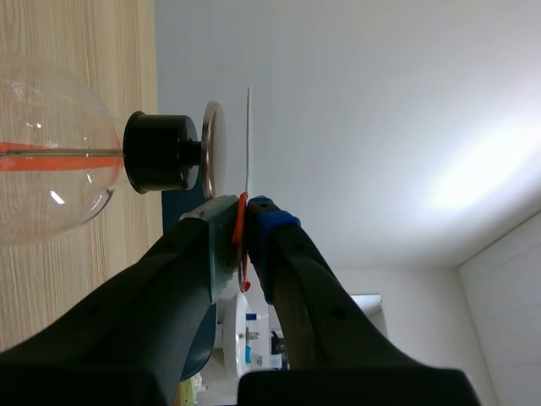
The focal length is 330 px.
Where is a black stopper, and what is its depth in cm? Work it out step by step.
Location: (162, 148)
Endpoints: (161, 115), (161, 189)
Apparent size = 189 − 115 = 74 px
Physical size ≈ 3.5 cm
Distance = focal length × physical size ÷ apparent size = 330 × 3.5 ÷ 74 = 15.6 cm
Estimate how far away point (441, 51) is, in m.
1.04
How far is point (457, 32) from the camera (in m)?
0.99
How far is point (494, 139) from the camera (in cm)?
140.5
